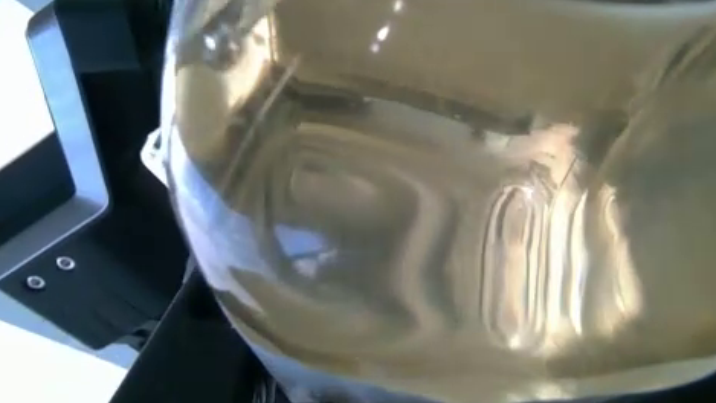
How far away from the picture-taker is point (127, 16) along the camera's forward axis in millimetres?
139

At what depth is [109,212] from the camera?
0.183 m

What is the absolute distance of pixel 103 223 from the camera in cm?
18.4

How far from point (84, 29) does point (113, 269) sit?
3.66 inches

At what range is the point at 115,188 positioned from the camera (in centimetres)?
17.9

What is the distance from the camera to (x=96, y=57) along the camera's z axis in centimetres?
14.7

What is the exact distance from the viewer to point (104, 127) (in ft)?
0.549

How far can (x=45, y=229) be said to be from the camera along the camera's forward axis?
0.189 m

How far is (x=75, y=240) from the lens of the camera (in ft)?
0.607

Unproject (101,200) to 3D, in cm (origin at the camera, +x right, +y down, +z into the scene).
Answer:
(-9.1, 0.0, 18.0)

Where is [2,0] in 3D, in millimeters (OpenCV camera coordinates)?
(-510, -289, 718)

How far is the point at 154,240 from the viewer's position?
197mm

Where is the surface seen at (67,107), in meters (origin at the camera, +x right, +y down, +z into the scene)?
(-0.092, -0.030, 0.159)
